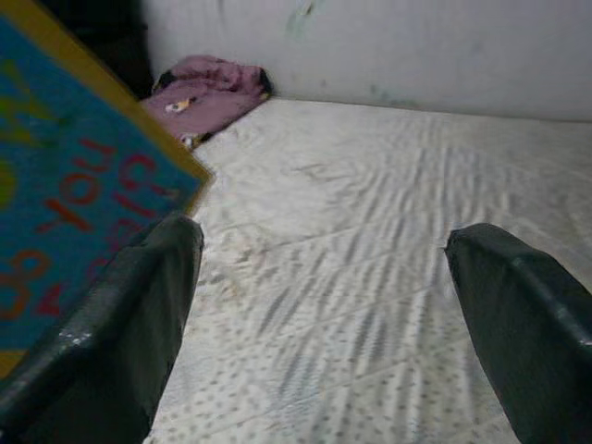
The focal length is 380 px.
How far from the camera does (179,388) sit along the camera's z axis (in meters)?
0.479

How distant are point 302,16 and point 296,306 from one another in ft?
3.701

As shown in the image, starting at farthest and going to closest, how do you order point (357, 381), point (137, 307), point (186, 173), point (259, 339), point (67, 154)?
point (259, 339)
point (357, 381)
point (186, 173)
point (67, 154)
point (137, 307)

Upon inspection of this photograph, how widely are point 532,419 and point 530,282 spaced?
0.085 feet

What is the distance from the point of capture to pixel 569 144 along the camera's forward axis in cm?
101.3

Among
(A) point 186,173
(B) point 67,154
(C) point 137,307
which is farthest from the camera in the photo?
(A) point 186,173

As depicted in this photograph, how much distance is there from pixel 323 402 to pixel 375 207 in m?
0.450

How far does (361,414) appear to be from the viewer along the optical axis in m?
0.439

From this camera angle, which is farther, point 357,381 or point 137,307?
point 357,381

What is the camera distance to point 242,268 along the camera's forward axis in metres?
0.666

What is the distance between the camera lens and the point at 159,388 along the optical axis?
7.9 centimetres

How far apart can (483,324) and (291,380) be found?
43.6cm

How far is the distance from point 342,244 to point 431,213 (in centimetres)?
21.5

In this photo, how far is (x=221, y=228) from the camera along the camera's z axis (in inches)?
30.34

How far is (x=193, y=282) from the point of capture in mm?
98

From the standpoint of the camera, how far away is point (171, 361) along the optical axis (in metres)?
0.085

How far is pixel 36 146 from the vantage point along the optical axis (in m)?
0.182

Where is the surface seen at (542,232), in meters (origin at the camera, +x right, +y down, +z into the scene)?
(0.468, 0.028, 0.707)

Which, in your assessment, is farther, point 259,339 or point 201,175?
point 259,339

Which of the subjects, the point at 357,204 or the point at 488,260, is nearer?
the point at 488,260

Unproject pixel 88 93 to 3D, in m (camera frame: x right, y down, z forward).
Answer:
(-0.108, -0.064, 0.195)

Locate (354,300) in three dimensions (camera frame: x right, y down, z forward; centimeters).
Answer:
(9.3, 12.9, 58.8)

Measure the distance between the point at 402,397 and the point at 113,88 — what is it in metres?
0.445
